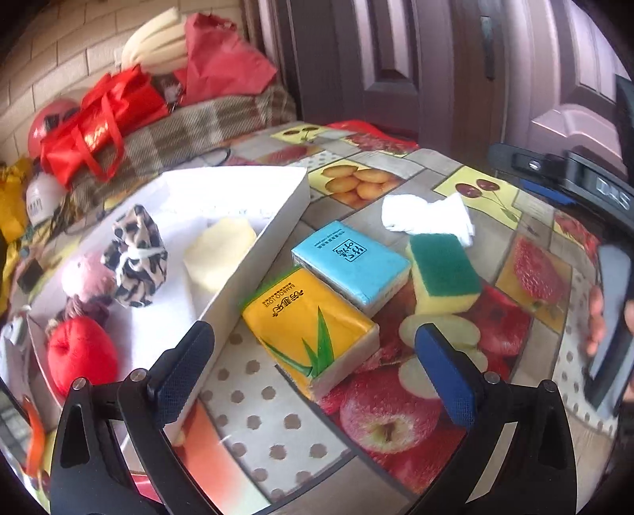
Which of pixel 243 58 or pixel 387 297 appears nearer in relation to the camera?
pixel 387 297

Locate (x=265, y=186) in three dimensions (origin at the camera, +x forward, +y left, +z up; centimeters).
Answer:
(27.7, 5.7, 8.7)

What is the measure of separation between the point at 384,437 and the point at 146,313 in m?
0.18

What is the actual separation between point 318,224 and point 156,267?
160 mm

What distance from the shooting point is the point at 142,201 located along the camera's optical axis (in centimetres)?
29.0

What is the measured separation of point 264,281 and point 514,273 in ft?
0.73

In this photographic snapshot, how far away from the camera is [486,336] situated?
13.2 centimetres

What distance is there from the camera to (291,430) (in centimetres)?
11.0

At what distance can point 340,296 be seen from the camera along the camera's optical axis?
143mm

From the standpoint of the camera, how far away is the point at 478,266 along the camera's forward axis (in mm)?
180

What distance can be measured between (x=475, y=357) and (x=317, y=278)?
0.391ft

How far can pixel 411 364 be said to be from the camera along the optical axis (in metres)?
0.13

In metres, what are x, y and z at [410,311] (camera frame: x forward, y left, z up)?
(0.157, -0.067, -0.036)

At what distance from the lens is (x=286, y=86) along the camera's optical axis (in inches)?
27.26

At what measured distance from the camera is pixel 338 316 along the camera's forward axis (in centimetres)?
12.9

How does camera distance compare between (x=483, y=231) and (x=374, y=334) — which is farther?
(x=483, y=231)

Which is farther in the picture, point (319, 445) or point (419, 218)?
point (419, 218)

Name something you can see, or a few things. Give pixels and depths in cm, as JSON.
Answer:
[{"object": "fruit-patterned worktop", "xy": [495, 206], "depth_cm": 24.0}, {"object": "green-and-yellow sponge", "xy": [442, 273], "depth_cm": 14.2}, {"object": "white tray", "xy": [258, 253], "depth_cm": 17.2}, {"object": "blue tissue pack", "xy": [352, 265], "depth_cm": 16.0}, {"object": "crumpled white cloth", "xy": [428, 214], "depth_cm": 19.3}, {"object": "yellow tissue pack", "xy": [312, 337], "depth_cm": 12.3}]
